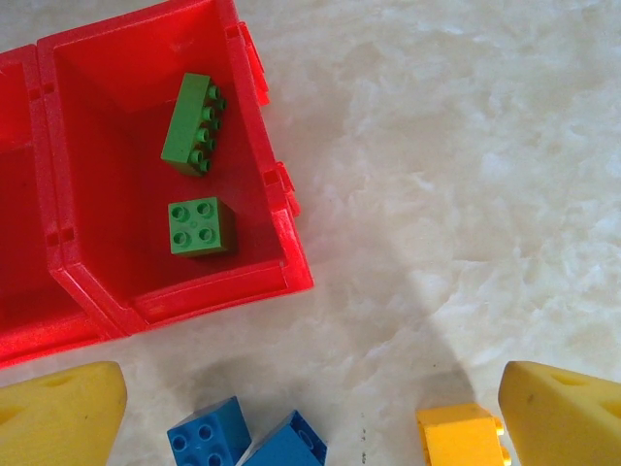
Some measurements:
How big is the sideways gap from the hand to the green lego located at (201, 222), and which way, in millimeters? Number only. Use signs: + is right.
-67
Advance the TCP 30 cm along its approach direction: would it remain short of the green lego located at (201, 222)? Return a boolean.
false
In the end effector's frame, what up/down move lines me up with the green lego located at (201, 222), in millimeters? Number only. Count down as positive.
22
